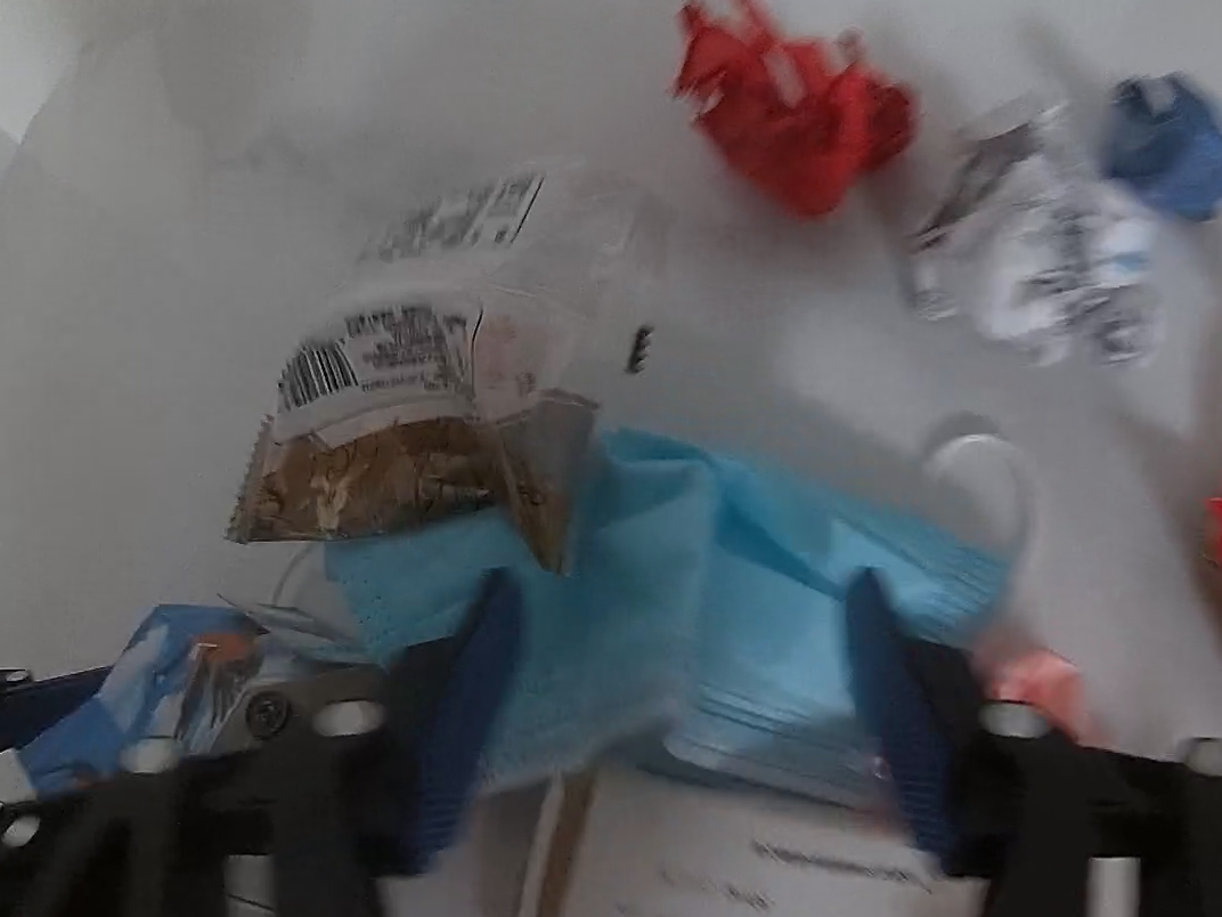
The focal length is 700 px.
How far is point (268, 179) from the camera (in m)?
0.253
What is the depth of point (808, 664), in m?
0.141
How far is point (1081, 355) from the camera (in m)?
0.163
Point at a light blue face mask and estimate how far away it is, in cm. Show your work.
Position in the image: (697, 623)
Edge pixels: (659, 733), (672, 439)
Size in the image = √((672 − 659)² + (733 − 439)²) = 294 px
Real size ≈ 6.3 cm
Depth = focal length × real size ÷ size in the image = 700 × 6.3 ÷ 294 = 15.0 cm
